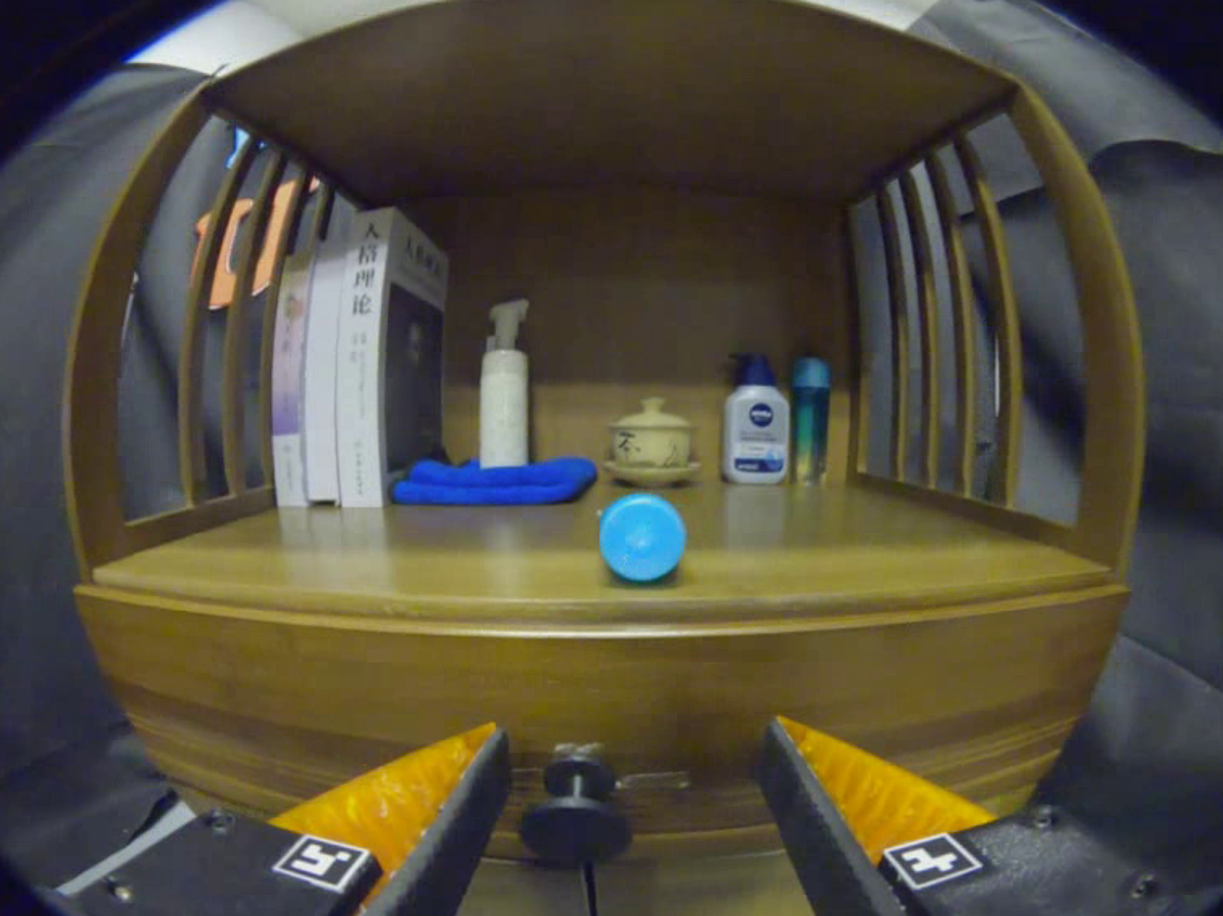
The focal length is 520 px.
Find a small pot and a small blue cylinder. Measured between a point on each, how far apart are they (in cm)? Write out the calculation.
Small pot: at (650, 436), depth ≈ 43.9 cm
Small blue cylinder: at (643, 538), depth ≈ 19.1 cm
Gap in the image plane ≈ 9.4 cm
Depth gap = 43.9 - 19.1 = 24.8 cm
Distance = √(gap in the image plane² + depth gap²) = √(9.4² + 24.8²) = 26.5 cm
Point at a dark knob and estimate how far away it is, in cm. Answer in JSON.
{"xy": [571, 829], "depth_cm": 14.3}
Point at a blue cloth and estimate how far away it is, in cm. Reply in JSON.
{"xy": [550, 482], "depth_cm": 38.7}
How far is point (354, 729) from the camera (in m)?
0.173
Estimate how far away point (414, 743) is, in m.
0.175
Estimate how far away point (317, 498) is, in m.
0.352
